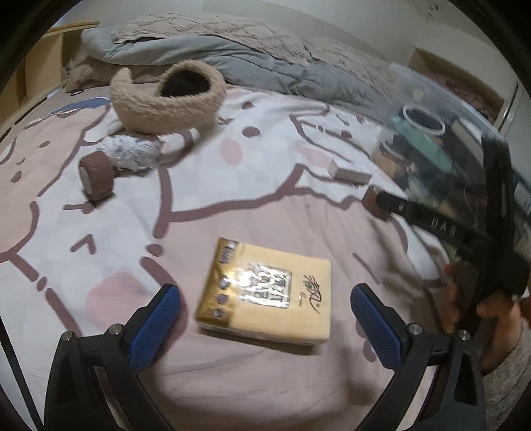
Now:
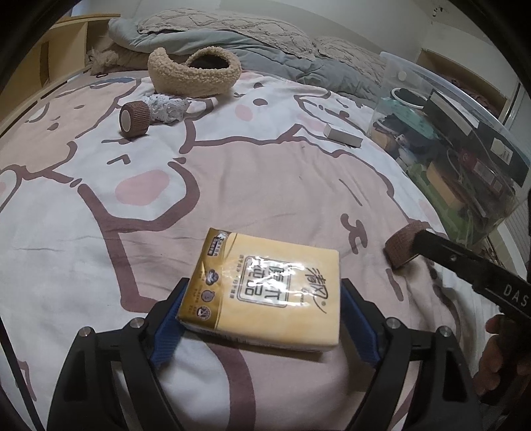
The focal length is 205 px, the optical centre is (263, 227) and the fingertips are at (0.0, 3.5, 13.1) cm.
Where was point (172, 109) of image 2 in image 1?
[141, 156]
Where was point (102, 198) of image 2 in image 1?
[73, 314]
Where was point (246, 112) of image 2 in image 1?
[234, 151]
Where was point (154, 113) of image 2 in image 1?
[120, 162]
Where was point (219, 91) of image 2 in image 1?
[198, 124]
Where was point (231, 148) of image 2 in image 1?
[218, 226]
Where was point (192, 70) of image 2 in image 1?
[161, 102]
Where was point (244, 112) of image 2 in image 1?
[231, 151]
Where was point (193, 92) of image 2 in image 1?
[165, 130]
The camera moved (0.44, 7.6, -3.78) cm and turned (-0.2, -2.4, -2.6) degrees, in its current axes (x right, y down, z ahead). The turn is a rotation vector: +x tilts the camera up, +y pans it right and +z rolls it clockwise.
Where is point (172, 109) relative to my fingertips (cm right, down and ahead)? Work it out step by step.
Same point in image 1: (141, 156)
Lens distortion: too large to triangulate
Depth by eye ≈ 21.6 cm
Right of the camera ≈ -11.9 cm
Down from the camera ≈ -15.5 cm
Offset = (right, down, depth) - fingertips = (-11.9, -15.5, 21.6) - (0.0, 3.5, 13.1) = (-11.9, -19.0, 8.5) cm
Between the fingers? no
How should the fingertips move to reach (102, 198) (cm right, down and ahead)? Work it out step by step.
Same point in image 1: (73, 314)
Lens distortion: too large to triangulate
Depth by eye ≈ 12.5 cm
Right of the camera ≈ -13.0 cm
Down from the camera ≈ -2.4 cm
Offset = (right, down, depth) - fingertips = (-13.0, -2.4, 12.5) - (0.0, 3.5, 13.1) = (-13.0, -5.9, -0.6) cm
Between the fingers? no
